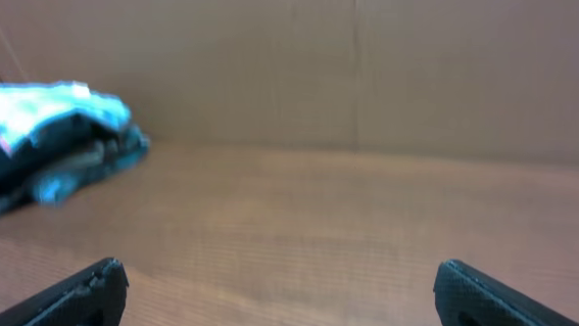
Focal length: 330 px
Looking through the camera, the surface at (x=54, y=212) is about 51 cm away.
Looking through the camera, the surface at (x=32, y=21) is about 73 cm away.
The image puts the surface at (x=373, y=183) at a depth of 53 cm.
The camera is separated from the surface at (x=272, y=299) by 33 cm.
